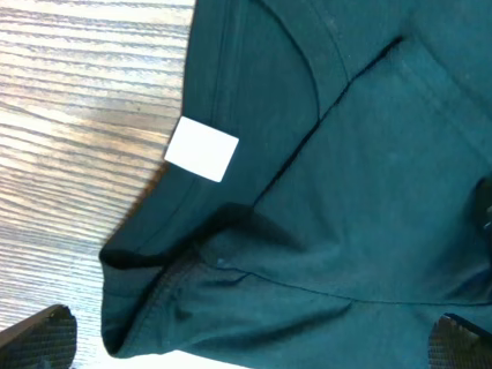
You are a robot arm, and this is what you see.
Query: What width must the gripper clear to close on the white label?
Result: 3.5 centimetres.
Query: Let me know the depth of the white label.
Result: 21.6 centimetres.
